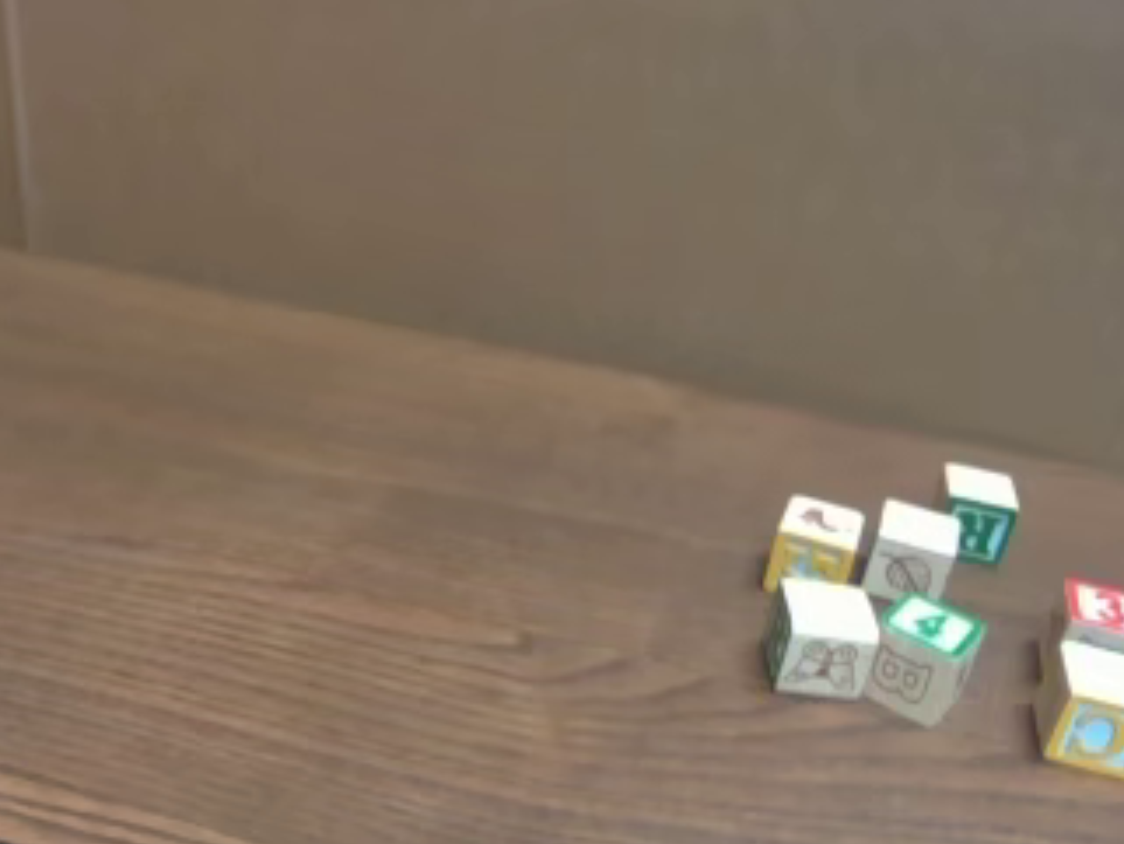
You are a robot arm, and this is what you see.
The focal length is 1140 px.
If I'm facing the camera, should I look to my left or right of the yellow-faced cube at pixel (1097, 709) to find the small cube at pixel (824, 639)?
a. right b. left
a
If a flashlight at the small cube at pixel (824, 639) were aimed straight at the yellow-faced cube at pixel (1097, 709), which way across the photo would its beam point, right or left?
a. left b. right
b
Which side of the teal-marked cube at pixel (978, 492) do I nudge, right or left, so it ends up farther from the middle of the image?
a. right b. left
b
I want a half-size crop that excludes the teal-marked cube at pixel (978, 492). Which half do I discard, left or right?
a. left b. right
b
